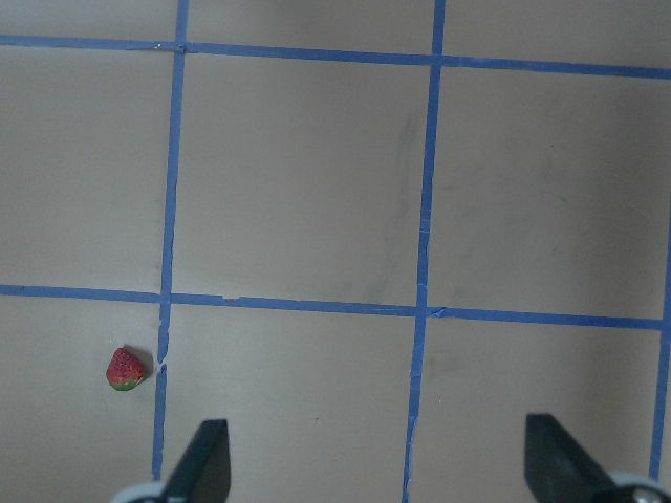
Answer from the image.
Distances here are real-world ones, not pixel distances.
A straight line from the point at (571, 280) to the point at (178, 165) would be 38.8 cm long.
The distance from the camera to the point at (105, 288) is 46.4 cm.
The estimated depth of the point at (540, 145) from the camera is 45.7 cm.
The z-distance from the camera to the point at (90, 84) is 45.6 cm.
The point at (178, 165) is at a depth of 45.9 cm.
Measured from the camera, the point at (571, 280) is 46.2 cm away.
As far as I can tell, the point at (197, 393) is 46.8 cm from the camera.
